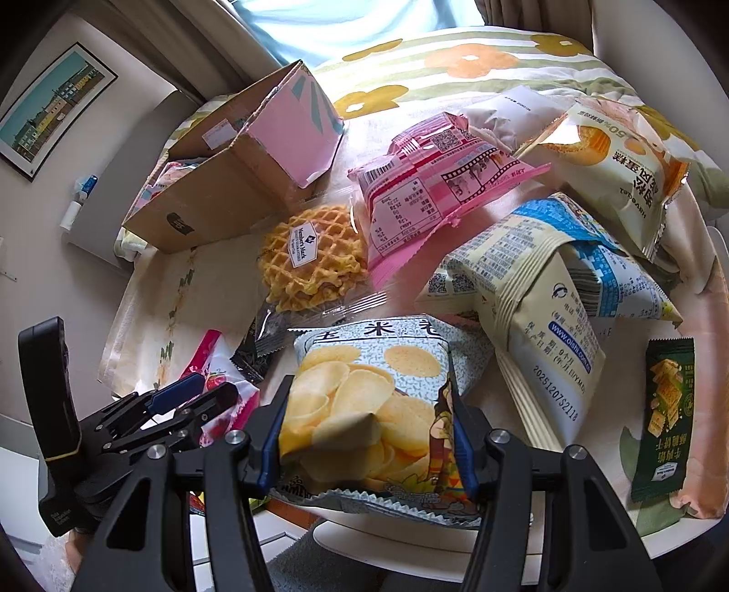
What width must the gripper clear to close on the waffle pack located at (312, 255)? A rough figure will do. About 8 cm
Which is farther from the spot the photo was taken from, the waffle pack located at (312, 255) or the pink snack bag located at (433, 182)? The waffle pack
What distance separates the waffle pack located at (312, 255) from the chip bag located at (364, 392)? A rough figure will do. About 12 cm
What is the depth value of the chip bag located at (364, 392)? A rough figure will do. About 9 cm
